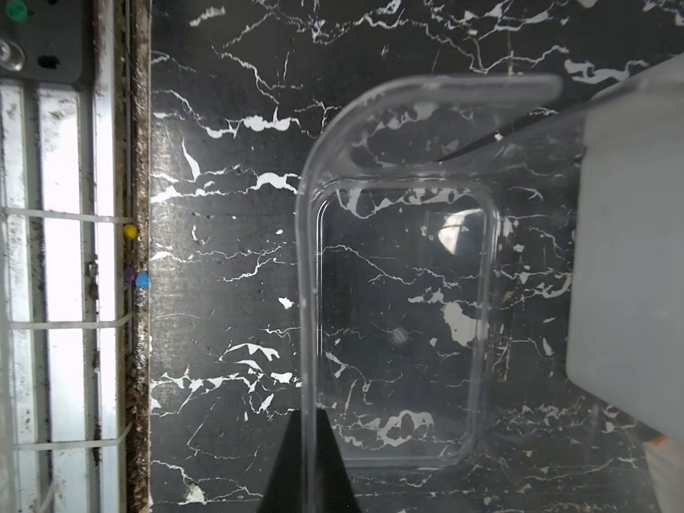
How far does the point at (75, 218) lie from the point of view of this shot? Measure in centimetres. About 15.6 cm.
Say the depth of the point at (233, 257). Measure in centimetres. Roughly 17.9 cm from the viewpoint.
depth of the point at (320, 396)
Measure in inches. Roughly 7.9 in from the viewpoint.
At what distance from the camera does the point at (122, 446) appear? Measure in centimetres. Roughly 17.6 cm from the viewpoint.
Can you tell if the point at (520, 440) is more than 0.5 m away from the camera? no
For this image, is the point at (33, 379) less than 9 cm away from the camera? no
